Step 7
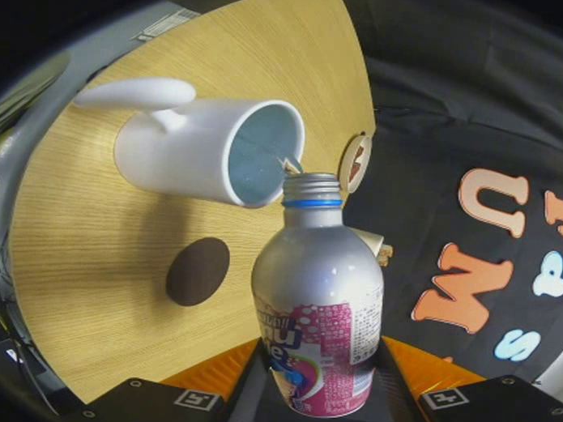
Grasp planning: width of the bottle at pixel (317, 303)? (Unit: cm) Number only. 6
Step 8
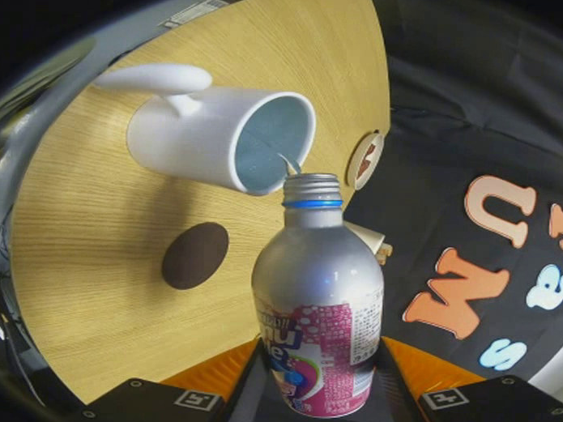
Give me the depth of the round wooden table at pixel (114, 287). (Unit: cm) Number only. 17
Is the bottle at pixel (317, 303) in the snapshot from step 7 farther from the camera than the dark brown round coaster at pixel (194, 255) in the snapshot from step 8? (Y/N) N.
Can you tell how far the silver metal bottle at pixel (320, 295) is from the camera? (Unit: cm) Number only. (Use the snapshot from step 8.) 11
